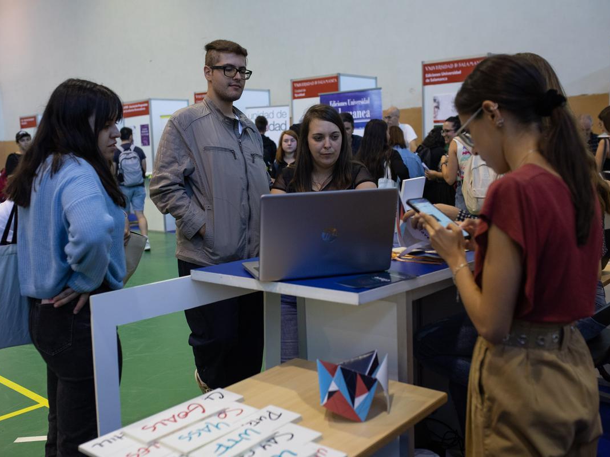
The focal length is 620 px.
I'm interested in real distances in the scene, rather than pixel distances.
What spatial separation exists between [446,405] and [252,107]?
7.42m

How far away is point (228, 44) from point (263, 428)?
164cm

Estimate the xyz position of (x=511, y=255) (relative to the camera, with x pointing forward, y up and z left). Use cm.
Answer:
(118, -5, -39)

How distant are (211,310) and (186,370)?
50.9 inches

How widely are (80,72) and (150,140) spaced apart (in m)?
6.37

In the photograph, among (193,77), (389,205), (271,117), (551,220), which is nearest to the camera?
(551,220)

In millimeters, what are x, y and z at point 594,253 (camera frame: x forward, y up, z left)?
(1264, -51, -585)

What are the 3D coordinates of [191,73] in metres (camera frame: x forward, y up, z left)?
(12.10, 3.01, 2.21)

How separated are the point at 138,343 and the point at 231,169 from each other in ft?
6.81

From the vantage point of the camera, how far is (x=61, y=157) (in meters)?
1.72

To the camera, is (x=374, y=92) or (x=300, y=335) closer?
(x=300, y=335)

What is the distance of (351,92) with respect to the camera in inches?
301

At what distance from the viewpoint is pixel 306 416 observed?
56.5 inches

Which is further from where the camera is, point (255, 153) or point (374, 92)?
point (374, 92)

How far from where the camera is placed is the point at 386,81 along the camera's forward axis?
969 cm

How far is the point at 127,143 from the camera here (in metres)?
7.70

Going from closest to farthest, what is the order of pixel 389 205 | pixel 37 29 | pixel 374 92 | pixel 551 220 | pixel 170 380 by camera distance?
pixel 551 220
pixel 389 205
pixel 170 380
pixel 374 92
pixel 37 29

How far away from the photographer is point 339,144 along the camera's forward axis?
2559mm

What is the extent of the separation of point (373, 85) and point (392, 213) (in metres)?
7.45

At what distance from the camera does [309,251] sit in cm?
161

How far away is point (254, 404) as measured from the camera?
1503 millimetres

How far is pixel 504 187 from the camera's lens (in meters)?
1.17
